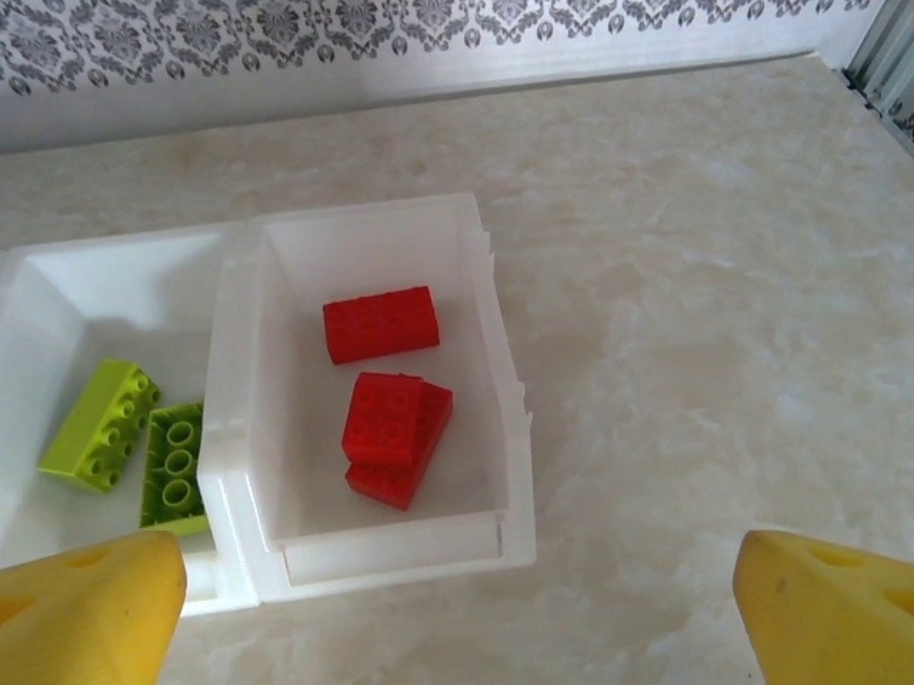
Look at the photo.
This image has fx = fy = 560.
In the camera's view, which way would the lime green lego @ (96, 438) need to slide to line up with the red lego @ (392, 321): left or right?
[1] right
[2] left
[1] right
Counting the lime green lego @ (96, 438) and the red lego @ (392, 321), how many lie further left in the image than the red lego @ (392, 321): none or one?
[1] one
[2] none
[1] one
